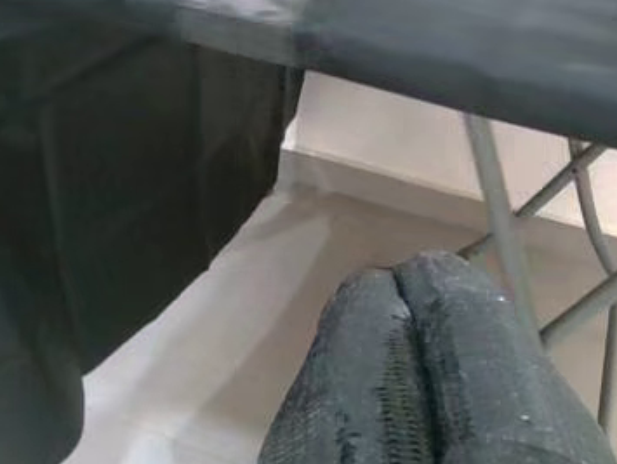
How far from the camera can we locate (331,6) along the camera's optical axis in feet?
1.091

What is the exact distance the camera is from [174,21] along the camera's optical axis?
0.339 metres

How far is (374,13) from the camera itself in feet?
1.081

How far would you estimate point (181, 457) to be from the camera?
3.133ft

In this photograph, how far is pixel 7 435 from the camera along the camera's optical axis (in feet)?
2.244

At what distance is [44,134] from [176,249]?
0.331m

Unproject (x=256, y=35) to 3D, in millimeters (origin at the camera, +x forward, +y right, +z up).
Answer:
(327, -24, 89)

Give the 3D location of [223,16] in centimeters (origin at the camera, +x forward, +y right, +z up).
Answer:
(32.9, -3.9, 9.9)

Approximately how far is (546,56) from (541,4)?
62mm

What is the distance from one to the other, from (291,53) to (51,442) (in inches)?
23.09

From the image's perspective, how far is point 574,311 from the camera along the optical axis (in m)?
0.776

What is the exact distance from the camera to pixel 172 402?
101.7 centimetres

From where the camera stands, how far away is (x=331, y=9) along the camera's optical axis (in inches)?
13.02

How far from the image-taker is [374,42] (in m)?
0.310

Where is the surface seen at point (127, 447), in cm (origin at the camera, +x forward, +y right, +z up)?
(96.5, -23.8, -28.5)
